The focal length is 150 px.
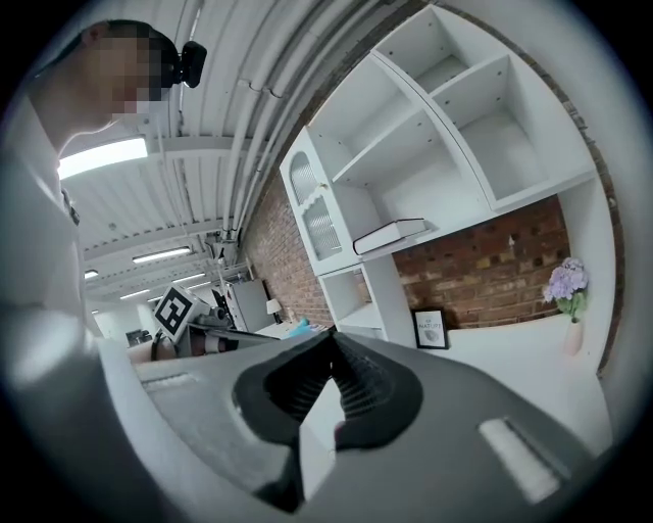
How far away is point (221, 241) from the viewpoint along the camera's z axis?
292.2 cm

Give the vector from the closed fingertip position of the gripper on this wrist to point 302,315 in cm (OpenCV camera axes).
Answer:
(-31.8, 60.9, 162.4)

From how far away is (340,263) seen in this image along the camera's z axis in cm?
60.7

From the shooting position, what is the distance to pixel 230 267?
2850mm

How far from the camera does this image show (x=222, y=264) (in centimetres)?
288.1

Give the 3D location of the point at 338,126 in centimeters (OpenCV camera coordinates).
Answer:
(3.8, -63.8, 61.3)

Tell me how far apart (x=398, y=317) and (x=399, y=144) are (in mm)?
652

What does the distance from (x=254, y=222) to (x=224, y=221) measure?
517 millimetres

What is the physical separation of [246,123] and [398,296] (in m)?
1.593

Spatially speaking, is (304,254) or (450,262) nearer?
(450,262)

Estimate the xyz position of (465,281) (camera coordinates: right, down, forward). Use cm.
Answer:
(57.2, 9.7, 52.8)

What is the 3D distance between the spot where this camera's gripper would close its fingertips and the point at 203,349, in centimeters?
19.3

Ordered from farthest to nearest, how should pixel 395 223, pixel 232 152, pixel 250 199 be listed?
pixel 250 199 > pixel 232 152 > pixel 395 223

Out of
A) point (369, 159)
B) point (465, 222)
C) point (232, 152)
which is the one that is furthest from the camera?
point (232, 152)

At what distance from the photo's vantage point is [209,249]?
125.50 inches

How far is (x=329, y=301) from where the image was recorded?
74.7 centimetres

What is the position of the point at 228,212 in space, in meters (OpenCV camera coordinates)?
(-1.541, -0.685, 2.036)

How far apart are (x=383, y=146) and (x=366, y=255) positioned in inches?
14.27

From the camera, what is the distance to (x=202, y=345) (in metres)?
0.161

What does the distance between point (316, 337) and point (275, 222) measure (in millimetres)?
1797

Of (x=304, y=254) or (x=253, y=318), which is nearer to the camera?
(x=304, y=254)

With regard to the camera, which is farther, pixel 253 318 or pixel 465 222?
pixel 253 318

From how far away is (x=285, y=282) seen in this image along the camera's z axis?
1.878 meters

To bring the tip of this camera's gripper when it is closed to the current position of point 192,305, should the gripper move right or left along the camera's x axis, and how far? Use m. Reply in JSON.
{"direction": "left", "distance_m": 0.181}

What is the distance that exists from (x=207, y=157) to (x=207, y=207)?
1188 millimetres

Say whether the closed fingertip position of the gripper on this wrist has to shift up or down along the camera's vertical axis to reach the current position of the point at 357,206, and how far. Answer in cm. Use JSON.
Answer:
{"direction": "up", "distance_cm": 26.6}

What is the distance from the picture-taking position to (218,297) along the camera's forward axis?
3.304 metres
